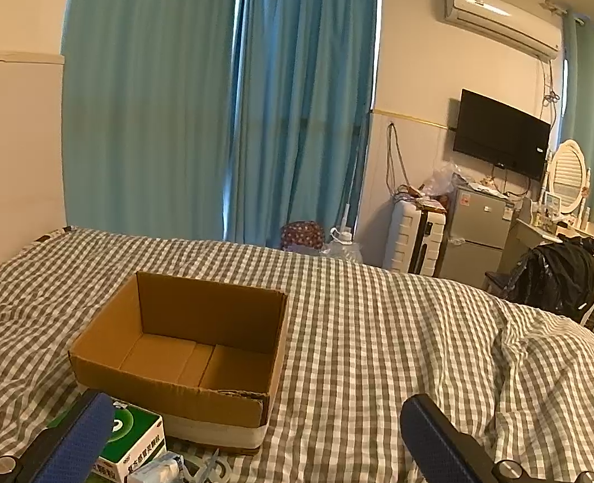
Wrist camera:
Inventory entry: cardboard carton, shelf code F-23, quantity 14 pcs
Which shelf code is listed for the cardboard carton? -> F-23
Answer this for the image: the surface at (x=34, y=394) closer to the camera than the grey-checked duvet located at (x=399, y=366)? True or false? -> true
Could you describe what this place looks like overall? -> It's a bedroom seen from over a bed with a checked cover, where an open cardboard box sits beside a green and white carton and some small items. Blue-green curtains hang at the back. On the right are a wall-mounted TV, an air conditioner, a small fridge, a white suitcase and a table with an oval mirror.
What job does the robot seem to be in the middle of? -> Probably packing small items into a box
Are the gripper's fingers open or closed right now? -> Open
